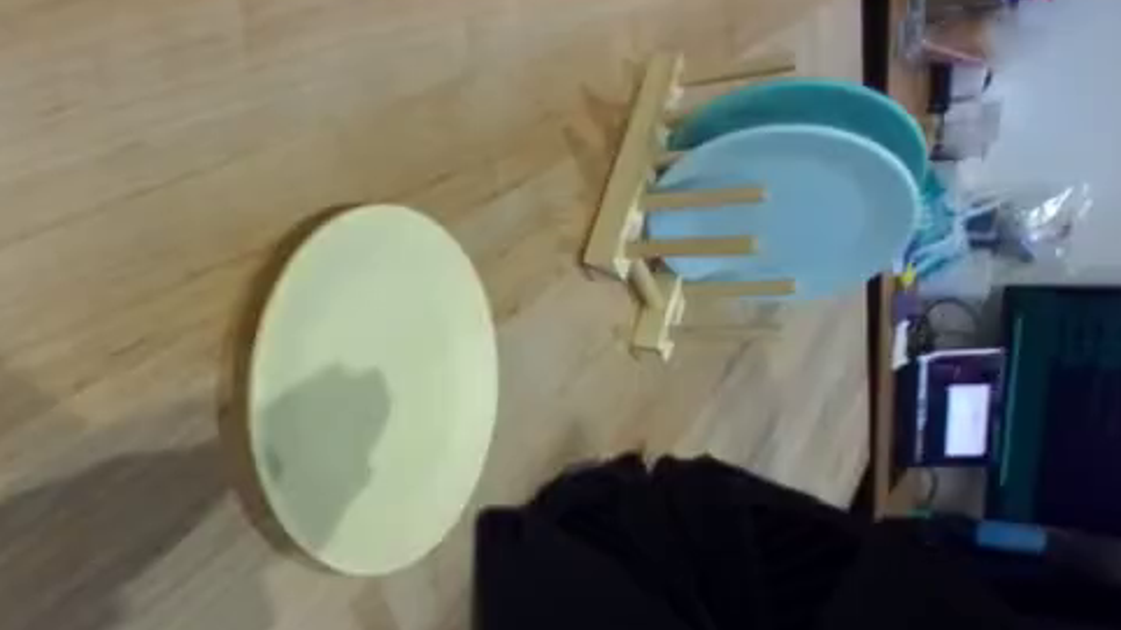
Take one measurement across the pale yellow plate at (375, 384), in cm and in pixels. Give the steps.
True size ≈ 11.2 cm
Opposite edges: (372, 205), (372, 575)
Apparent size = 575 − 205 = 370 px
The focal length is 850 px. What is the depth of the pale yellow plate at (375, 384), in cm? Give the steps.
Depth = focal length × true size / apparent size = 850 × 11.2 / 370 = 25.7 cm
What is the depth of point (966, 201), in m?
2.189
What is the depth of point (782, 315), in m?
0.634
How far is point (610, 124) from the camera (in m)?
0.387
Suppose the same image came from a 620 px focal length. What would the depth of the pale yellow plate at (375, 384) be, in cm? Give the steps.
Depth = focal length × true size / apparent size = 620 × 11.2 / 370 = 18.8 cm
